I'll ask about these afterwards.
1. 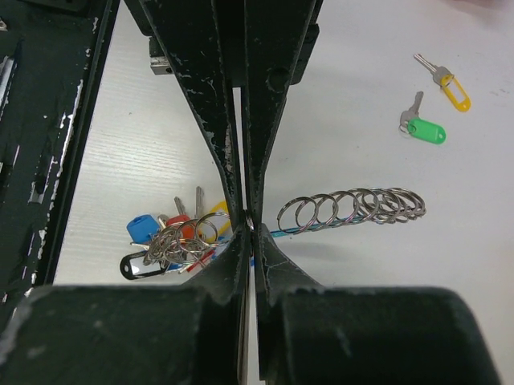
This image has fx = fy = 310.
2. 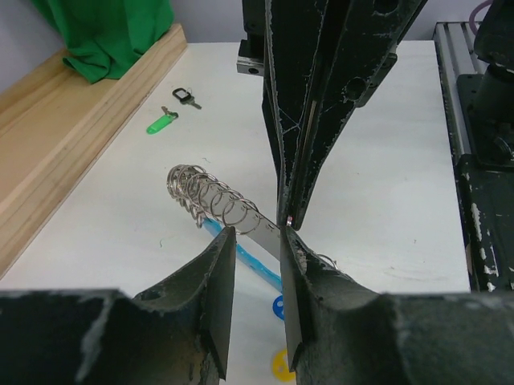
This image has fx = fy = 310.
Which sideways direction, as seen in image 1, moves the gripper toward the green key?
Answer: right
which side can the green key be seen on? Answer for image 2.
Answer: left
